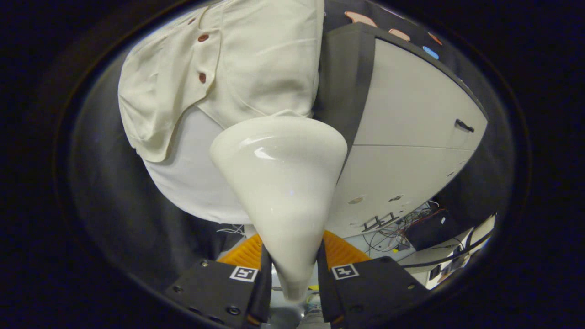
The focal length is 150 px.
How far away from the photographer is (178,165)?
0.594 ft

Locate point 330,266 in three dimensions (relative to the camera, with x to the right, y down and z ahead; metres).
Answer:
(0.023, 0.077, 0.076)

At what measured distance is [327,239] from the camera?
121 mm

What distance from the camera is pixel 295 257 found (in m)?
0.09

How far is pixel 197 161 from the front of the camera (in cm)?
17.9

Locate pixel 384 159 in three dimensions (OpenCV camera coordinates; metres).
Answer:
(0.124, -0.014, 0.182)

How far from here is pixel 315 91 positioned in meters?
0.13

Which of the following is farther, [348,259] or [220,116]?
[220,116]

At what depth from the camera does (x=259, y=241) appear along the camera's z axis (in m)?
0.12

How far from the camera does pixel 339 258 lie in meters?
0.09

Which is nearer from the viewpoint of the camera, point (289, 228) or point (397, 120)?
point (289, 228)

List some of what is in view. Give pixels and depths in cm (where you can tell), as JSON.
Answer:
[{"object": "white cabinet", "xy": [411, 137], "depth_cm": 14.8}, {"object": "small black handle", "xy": [464, 125]}, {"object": "white rounded form", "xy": [192, 178], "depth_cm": 20.5}, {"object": "glossy white garment steamer", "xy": [284, 192]}, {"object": "cream shirt", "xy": [238, 64], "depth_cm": 9.6}]

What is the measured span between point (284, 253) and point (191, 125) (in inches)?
7.13

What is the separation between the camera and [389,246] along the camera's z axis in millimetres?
837

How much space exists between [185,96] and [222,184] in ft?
0.55

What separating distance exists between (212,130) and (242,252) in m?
0.15

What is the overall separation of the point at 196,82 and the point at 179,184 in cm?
21.6
